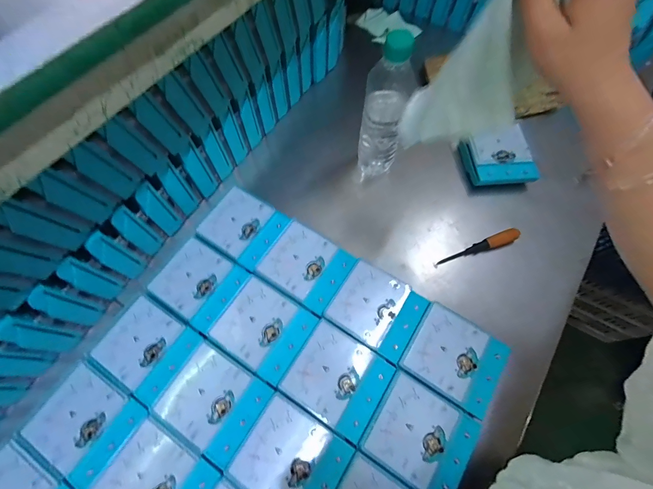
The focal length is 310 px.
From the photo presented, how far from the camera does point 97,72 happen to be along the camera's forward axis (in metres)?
0.236

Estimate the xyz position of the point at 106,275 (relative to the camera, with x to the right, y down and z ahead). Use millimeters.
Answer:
(-304, 43, 430)

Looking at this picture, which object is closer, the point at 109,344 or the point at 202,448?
the point at 202,448

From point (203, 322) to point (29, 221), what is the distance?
0.694ft

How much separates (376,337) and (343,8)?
1.983ft

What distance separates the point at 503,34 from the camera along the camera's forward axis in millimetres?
247

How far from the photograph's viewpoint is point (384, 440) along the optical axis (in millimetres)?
353

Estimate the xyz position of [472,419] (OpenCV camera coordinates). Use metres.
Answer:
(0.172, 0.206, 0.366)

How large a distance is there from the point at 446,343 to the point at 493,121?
0.871 ft

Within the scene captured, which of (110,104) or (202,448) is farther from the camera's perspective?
(202,448)

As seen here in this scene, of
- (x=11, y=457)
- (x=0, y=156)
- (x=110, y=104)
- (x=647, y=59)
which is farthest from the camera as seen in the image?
(x=647, y=59)

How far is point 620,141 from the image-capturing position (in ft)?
0.734

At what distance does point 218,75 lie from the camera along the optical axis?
0.419 metres

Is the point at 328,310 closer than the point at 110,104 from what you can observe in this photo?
No

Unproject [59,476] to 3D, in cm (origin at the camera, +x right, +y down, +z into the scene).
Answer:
(-29.9, 26.0, 34.8)

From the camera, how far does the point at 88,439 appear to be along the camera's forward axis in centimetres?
36.3

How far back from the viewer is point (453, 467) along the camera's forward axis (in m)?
0.352

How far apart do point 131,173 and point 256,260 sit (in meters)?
0.190

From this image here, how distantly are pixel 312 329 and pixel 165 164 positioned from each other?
11.78 inches

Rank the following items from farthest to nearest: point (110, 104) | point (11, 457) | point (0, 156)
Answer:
point (11, 457), point (110, 104), point (0, 156)

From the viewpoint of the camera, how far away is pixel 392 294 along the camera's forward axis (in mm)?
425

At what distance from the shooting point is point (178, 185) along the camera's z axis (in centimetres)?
46.5

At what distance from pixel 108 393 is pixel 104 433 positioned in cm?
4.3
